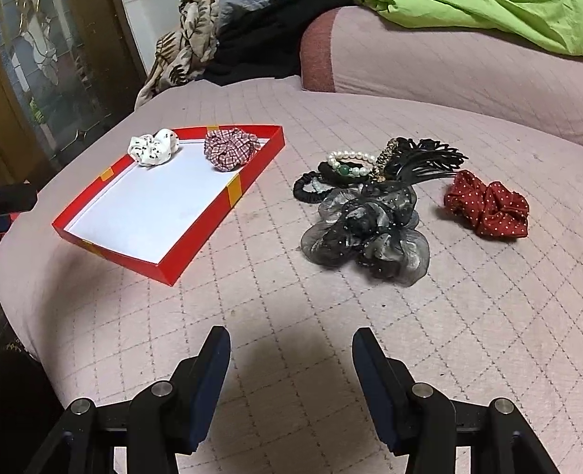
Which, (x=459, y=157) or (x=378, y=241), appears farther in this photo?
(x=459, y=157)

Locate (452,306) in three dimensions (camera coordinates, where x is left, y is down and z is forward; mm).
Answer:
(-123, 51, 192)

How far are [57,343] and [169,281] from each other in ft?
0.51

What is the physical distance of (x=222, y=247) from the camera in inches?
10.69

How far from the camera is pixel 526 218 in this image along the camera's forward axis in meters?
0.21

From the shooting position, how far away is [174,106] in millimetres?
675

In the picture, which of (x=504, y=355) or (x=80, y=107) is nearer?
(x=504, y=355)

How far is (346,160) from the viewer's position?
1.160 feet

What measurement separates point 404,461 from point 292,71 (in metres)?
0.80

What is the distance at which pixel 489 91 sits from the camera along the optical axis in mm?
428

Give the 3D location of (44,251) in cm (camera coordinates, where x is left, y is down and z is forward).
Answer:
(38.5, 1.4, 32.8)

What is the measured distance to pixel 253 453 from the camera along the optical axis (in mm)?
139

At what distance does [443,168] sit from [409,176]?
0.172 ft

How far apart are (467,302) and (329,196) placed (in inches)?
5.82

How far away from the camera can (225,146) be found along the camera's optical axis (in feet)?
1.17

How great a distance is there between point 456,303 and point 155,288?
0.26 m

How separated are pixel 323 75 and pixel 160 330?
2.013 feet

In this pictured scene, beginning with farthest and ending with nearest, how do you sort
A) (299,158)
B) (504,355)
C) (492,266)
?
(299,158) > (492,266) > (504,355)

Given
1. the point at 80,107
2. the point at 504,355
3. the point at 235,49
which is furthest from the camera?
the point at 80,107

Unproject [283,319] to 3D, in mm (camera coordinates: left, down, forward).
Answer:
(6, 60, 206)

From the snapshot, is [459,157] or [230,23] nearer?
[459,157]

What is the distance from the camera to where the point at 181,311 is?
0.730 ft

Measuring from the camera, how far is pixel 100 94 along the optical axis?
0.92 metres
